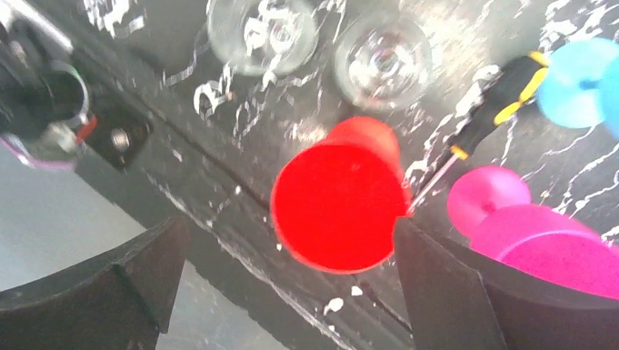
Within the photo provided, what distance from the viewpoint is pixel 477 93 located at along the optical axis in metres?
0.36

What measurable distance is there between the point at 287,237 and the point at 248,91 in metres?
0.20

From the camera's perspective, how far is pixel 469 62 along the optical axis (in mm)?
356

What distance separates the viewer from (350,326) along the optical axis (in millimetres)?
447

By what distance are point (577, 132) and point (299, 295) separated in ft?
1.04

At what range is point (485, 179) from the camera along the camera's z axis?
1.229 ft

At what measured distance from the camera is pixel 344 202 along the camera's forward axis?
0.773ft

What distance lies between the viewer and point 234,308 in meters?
0.47

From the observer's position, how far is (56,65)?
413 mm

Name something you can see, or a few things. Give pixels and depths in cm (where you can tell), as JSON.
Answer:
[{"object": "red wine glass", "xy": [336, 202]}, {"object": "screwdriver", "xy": [491, 106], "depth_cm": 34.5}]

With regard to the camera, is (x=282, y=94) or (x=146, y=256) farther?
(x=282, y=94)

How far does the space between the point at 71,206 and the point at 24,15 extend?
8.75 inches

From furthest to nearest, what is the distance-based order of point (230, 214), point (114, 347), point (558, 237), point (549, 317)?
point (230, 214) → point (558, 237) → point (114, 347) → point (549, 317)

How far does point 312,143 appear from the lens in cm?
39.9

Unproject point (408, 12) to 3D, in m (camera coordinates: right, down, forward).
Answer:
(0.088, -0.145, 0.354)

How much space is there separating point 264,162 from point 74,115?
8.20 inches

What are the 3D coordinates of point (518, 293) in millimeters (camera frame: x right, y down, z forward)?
(39, 22, 74)

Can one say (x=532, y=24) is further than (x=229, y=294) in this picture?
No
